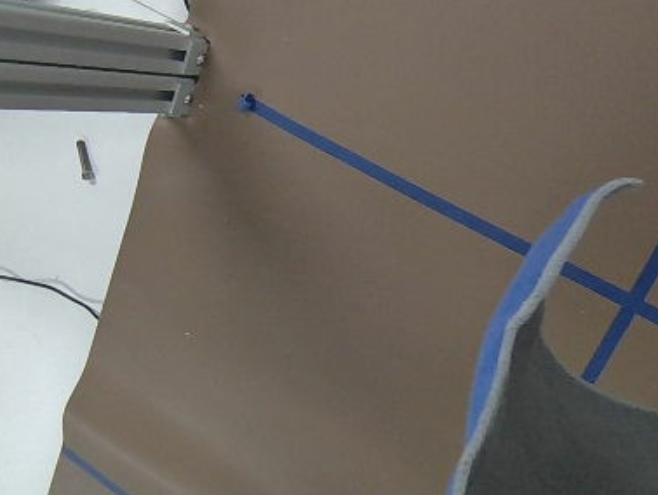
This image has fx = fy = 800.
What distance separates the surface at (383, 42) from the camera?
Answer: About 58.1 centimeters.
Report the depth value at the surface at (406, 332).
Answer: About 60.2 centimeters.
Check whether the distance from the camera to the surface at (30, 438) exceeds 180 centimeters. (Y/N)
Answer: N.
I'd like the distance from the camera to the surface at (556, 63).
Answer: About 52.7 centimeters.
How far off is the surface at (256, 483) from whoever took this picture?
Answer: About 68.9 centimeters.
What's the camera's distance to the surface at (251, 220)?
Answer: About 65.4 centimeters.
